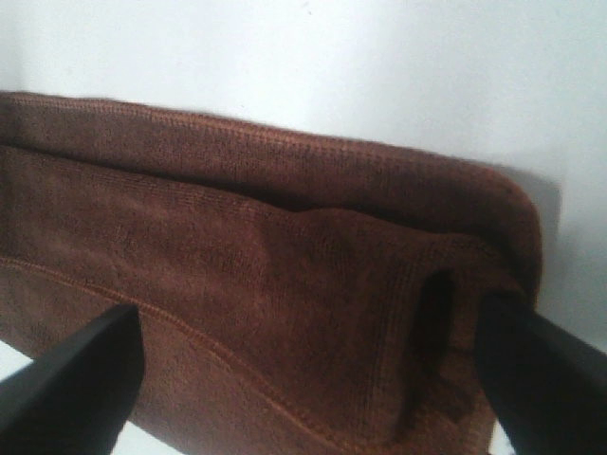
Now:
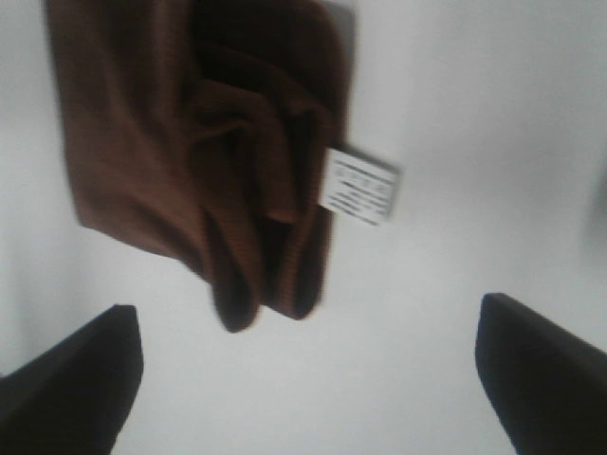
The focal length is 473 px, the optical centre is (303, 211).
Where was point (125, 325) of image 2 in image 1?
on the gripper
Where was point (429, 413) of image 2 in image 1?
out of view
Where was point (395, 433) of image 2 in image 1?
out of view
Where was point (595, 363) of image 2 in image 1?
on the gripper
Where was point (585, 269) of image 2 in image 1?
out of view
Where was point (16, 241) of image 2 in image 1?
out of view
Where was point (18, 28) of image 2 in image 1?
out of view
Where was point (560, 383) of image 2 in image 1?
on the gripper
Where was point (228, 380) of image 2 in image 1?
out of view
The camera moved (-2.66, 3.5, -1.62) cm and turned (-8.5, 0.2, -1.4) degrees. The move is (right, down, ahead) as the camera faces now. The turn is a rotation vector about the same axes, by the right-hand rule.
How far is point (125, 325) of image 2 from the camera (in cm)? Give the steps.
In image 1: it moves with the camera, so can't triangulate
Depth by eye ~ 11.0 cm
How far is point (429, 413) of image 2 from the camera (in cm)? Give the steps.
In image 1: out of view, so can't triangulate
Depth by eye ~ 20.1 cm
